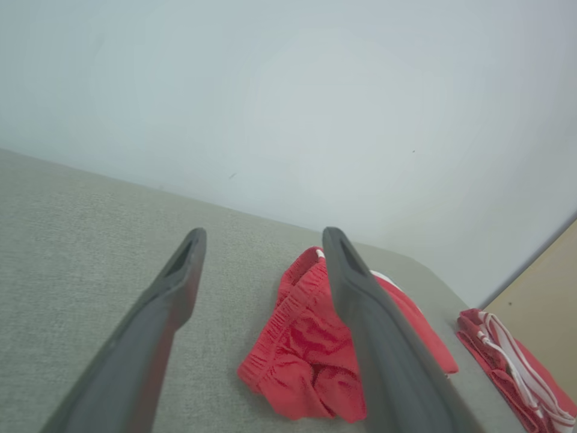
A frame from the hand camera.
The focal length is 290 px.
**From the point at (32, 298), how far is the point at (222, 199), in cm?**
43.7

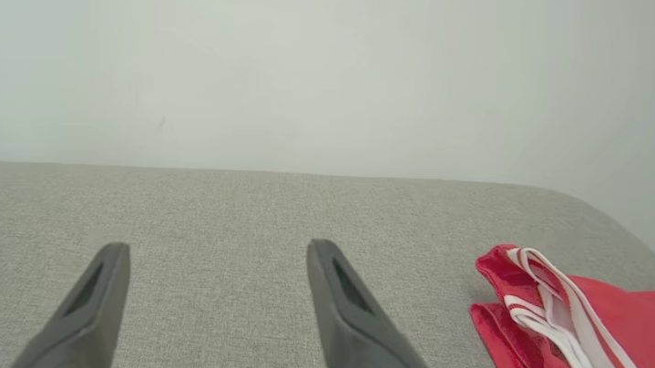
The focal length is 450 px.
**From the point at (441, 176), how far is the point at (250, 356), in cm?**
48.3

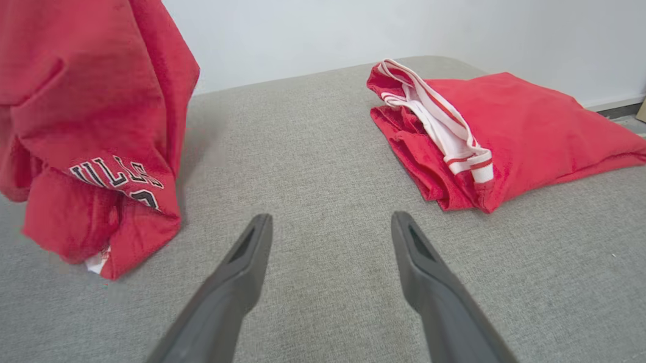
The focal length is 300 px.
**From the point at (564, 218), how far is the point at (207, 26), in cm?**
61.3

